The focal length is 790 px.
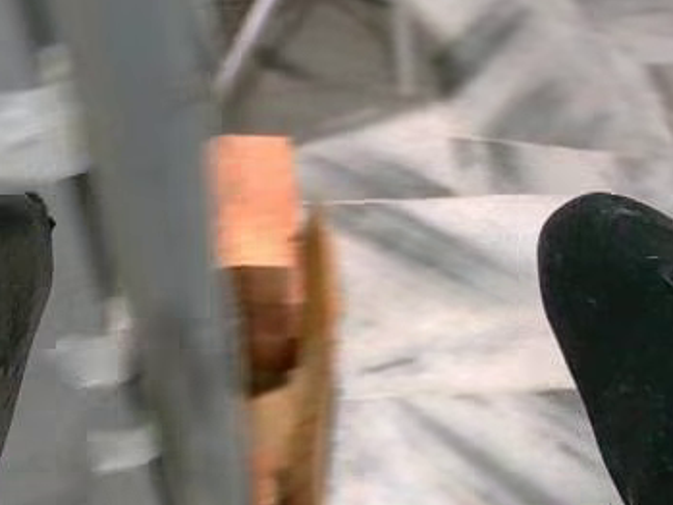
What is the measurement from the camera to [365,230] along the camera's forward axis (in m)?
1.09

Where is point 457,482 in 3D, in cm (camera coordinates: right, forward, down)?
(12.5, 87.1, 24.1)

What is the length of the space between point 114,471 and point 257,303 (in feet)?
1.45

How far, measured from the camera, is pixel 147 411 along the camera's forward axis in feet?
1.15

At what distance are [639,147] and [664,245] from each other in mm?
1253

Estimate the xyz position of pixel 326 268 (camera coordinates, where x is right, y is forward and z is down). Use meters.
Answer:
(-0.014, 0.992, 0.019)

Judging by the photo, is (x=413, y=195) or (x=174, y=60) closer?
(x=174, y=60)

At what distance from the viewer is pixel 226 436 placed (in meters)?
0.40

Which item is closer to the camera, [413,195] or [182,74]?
[182,74]

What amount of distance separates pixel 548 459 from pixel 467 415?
94 millimetres

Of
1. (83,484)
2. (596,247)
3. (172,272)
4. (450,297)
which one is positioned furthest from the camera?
(450,297)

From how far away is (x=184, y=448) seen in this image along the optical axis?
38.5cm

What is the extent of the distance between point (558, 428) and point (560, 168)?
43.2 cm

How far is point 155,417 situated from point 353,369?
0.60 metres

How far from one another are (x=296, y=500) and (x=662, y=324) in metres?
0.74

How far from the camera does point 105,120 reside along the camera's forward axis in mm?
229

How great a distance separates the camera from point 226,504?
45.9 centimetres

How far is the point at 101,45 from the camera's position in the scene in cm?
21.1

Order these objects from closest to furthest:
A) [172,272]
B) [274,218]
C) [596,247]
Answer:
[596,247] < [172,272] < [274,218]

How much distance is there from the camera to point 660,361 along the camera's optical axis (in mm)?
79

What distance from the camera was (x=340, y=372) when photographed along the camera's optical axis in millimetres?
938

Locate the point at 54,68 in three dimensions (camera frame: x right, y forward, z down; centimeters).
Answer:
(-8.0, 21.3, -5.2)

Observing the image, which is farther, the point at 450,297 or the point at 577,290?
the point at 450,297
